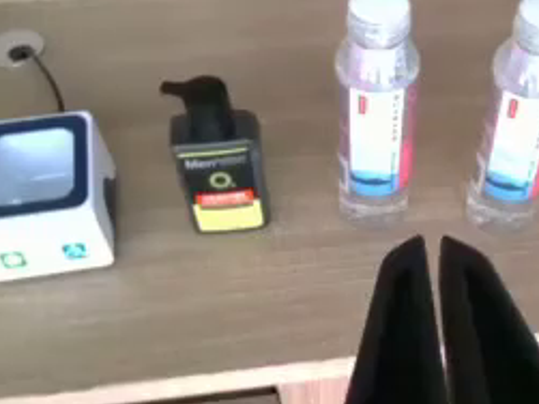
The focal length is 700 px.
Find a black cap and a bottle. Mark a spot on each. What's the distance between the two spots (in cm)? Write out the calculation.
Black cap: at (205, 93), depth ≈ 47.7 cm
Bottle: at (537, 59), depth ≈ 44.9 cm
Offset in the image plane ≈ 22.1 cm
Depth offset = 47.7 − 44.9 = 2.8 cm
Distance = √(offset in the image plane² + depth offset²) = √(22.1² + 2.8²) = 22.3 cm
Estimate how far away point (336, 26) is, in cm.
71.9
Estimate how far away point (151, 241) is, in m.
0.578
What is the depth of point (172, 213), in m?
0.594
